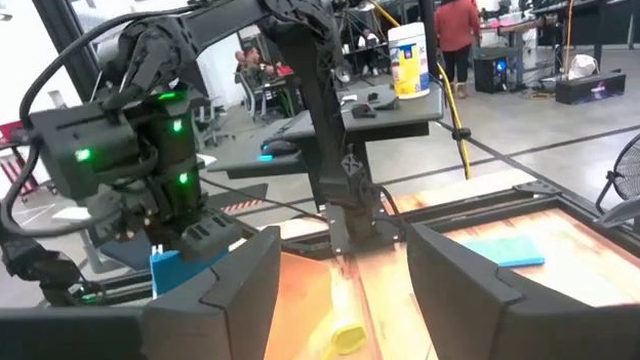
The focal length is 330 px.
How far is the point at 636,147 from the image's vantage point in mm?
1584

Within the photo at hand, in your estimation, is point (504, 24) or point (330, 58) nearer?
point (330, 58)

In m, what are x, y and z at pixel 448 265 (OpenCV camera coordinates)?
(0.031, 0.020, 0.079)

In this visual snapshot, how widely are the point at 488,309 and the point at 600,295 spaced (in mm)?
507

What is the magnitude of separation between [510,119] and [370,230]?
3.60 metres

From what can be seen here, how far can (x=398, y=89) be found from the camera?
105.6 centimetres

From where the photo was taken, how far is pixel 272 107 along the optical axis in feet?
15.16

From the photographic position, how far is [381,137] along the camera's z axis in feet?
3.02

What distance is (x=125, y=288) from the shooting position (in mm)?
674

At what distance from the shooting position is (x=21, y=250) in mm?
593

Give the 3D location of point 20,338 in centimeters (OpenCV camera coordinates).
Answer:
(-3.2, 1.7, 3.4)

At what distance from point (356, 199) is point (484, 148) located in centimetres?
286.7

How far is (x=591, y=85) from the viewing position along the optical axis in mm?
3436

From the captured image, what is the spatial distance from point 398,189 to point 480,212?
207.1 cm

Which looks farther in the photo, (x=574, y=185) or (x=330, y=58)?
(x=574, y=185)

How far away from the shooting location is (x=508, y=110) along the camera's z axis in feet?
12.67

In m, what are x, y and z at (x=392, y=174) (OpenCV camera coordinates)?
(0.637, -0.045, 2.953)

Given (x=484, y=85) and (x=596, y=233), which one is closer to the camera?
(x=596, y=233)

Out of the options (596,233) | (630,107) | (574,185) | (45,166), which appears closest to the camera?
(45,166)

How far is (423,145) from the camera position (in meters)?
3.47

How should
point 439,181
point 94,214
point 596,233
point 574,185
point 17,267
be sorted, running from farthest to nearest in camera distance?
1. point 439,181
2. point 574,185
3. point 17,267
4. point 596,233
5. point 94,214

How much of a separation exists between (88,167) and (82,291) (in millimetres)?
539

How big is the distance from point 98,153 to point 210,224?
0.12 meters
